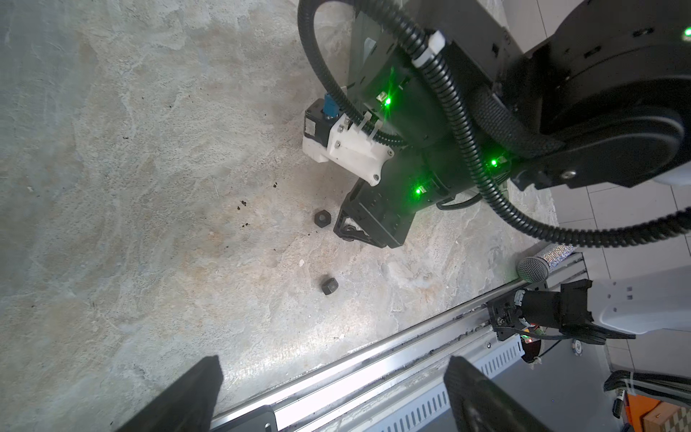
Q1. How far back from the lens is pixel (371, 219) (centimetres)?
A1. 23.6 cm.

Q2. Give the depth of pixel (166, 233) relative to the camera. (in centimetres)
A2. 26.4 cm.

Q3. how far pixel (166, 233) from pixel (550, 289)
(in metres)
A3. 0.738 m.

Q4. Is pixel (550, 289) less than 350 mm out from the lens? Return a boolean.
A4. False

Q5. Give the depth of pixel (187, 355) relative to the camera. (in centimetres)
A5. 25.6 cm.

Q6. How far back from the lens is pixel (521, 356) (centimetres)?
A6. 48.1 cm.

